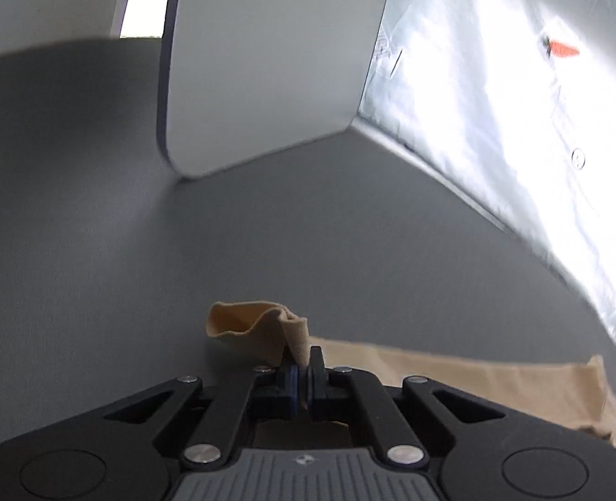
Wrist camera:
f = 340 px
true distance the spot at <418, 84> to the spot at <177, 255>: 0.505 m
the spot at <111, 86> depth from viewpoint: 0.454 m
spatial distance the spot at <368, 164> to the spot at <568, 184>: 0.362 m
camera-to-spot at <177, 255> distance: 0.254 m
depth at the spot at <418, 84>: 0.532 m
